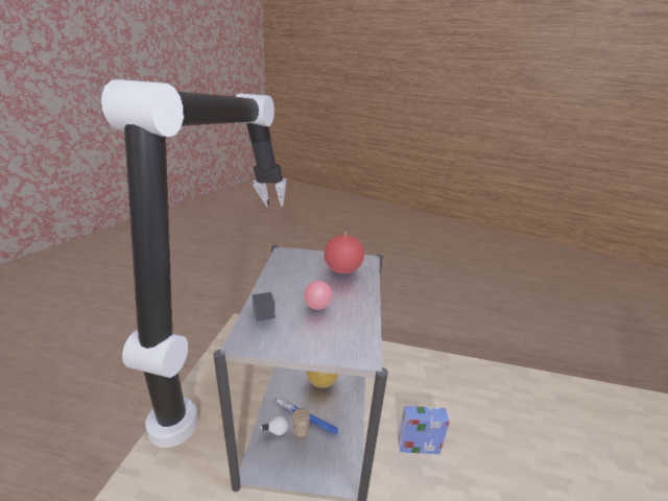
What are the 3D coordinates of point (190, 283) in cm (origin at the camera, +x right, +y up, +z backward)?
(-99.7, -22.8, -255.4)

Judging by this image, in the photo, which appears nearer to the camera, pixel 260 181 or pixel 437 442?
pixel 437 442

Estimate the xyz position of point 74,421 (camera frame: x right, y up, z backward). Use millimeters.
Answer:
(-1121, -737, -1588)

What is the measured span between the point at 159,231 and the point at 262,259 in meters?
2.394

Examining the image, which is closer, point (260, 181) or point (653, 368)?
point (260, 181)

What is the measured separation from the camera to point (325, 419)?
0.711 m

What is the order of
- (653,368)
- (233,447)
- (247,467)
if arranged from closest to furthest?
(233,447) < (247,467) < (653,368)

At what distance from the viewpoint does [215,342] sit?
896mm

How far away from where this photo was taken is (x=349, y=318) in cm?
54.0

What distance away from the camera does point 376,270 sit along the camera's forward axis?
66.5cm

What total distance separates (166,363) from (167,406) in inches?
4.37

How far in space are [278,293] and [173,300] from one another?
2.041 meters

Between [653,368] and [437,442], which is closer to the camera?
[437,442]

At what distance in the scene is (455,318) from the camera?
2.356m

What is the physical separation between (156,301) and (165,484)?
1.019 ft

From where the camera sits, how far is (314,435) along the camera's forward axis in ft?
2.226

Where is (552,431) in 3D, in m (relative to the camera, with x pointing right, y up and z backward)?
(0.432, -0.358, -0.726)

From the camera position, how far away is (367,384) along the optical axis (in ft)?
2.645

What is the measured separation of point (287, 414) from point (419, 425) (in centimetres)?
25.1

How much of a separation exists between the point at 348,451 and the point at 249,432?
0.614ft

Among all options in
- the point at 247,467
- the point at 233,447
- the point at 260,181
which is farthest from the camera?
the point at 260,181

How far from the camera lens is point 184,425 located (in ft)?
2.161

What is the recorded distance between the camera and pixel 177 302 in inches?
92.93
